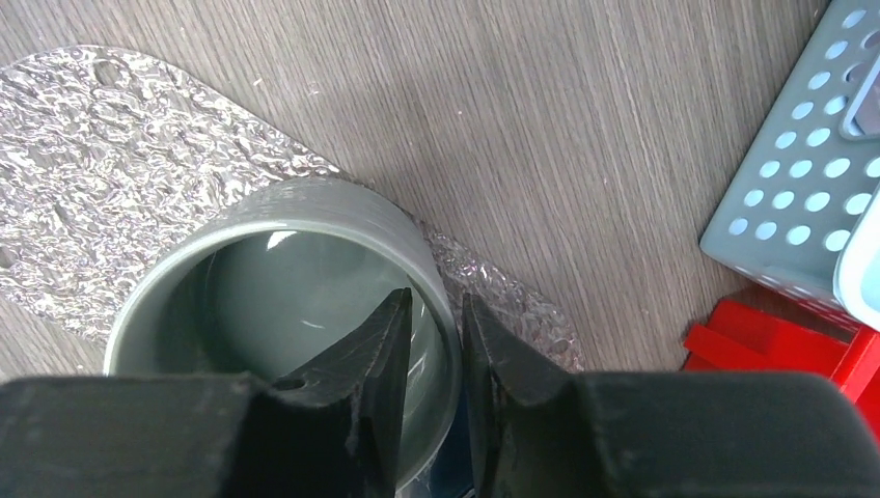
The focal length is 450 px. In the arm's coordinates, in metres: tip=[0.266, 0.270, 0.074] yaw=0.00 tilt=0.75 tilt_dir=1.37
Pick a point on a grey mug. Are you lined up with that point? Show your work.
Grey mug: at (280, 270)
Where the gripper would land if lowered straight down: (433, 301)
Error right in the picture ≈ -0.056 m
Error up in the picture ≈ 0.003 m
Picture right, in the arm's axes = (cos(yaw), sin(yaw)) = (cos(0.00), sin(0.00)) = (1.000, 0.000)
Picture up, in the arm's axes = (-sin(yaw), cos(yaw)) = (0.000, 1.000)
Move = error right · picture right + error up · picture up = -0.056 · (1.000, 0.000) + 0.003 · (0.000, 1.000) = (-0.056, 0.003) m
New position = tip + move = (0.266, 0.270) + (-0.056, 0.003) = (0.210, 0.273) m
Length of the move = √((-0.056)² + 0.003²) = 0.056 m
Lined up (within 0.02 m)? 0.056 ≥ 0.02, so no
